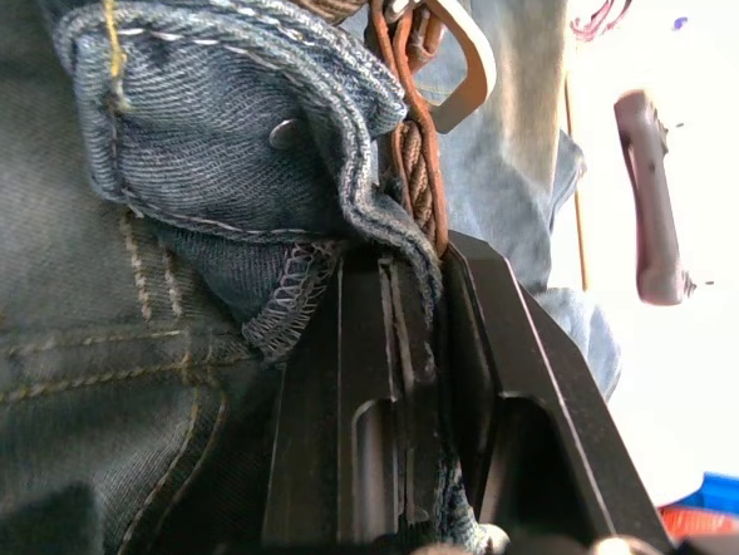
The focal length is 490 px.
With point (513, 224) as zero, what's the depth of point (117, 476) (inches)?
-7
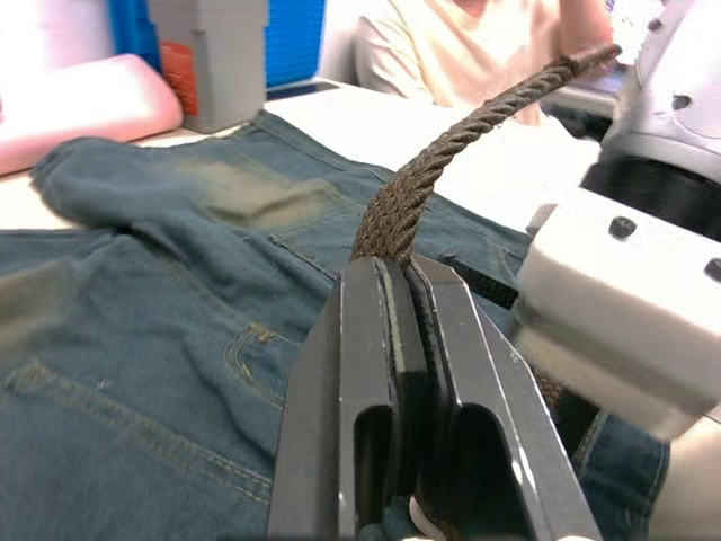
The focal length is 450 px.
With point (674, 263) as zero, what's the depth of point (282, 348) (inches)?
7
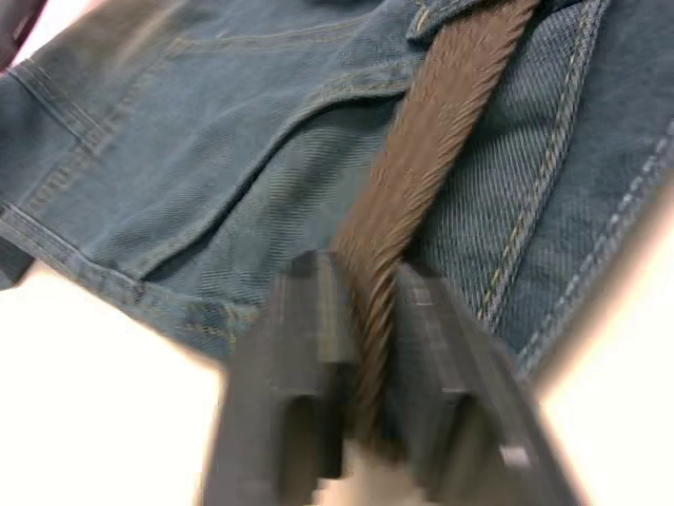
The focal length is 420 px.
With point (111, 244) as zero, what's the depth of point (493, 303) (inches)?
-3
